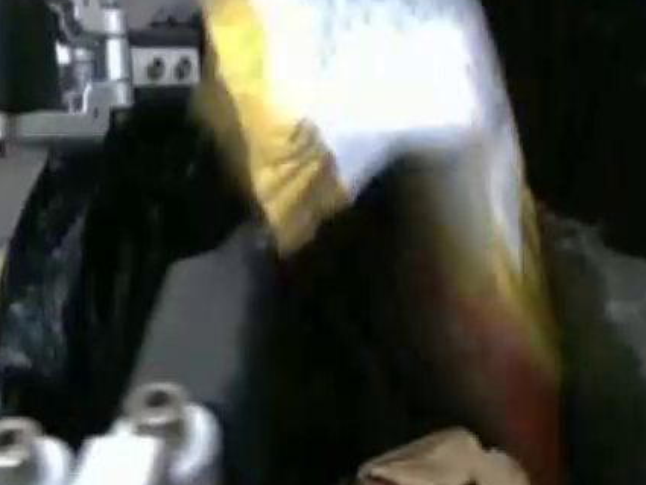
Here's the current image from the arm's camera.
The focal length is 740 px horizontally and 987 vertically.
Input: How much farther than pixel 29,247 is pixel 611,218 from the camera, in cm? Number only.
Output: 6.1
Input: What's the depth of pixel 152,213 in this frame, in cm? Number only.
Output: 27.1
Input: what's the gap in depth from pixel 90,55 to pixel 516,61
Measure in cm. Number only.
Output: 6.7
